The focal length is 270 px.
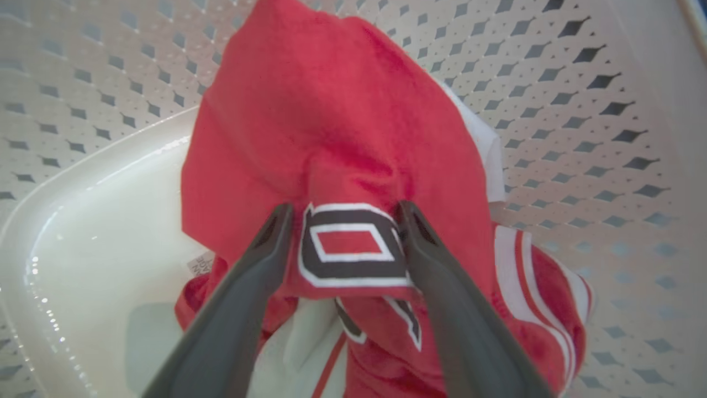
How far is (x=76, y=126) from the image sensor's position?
11.1cm

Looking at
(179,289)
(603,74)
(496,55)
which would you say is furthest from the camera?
(179,289)

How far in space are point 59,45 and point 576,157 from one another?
0.211 metres

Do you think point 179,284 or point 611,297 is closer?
point 611,297

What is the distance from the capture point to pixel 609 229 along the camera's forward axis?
4.69 inches

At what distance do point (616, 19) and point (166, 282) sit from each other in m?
0.238

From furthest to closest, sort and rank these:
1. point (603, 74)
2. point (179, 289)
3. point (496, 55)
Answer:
point (179, 289) > point (496, 55) > point (603, 74)

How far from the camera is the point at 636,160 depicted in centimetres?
10.4

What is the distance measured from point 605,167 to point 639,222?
0.027 m

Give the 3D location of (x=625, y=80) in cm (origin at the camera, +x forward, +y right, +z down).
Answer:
(9.7, 10.3, -4.2)

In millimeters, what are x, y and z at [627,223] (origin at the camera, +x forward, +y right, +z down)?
(113, 119, 14)

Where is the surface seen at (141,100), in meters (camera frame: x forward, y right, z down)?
(0.121, -0.098, -0.042)

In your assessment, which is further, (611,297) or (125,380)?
(125,380)

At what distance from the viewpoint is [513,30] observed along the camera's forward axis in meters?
0.115

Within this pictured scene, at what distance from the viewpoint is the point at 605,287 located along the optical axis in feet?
0.393

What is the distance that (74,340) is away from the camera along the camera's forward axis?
0.132 meters

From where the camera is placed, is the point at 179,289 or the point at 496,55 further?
the point at 179,289

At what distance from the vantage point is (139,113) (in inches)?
4.96

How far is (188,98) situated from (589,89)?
18.4 cm

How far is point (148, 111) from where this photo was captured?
12.9cm

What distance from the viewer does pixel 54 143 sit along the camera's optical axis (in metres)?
0.110

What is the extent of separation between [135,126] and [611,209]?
0.228 meters

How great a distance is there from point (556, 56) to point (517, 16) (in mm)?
23
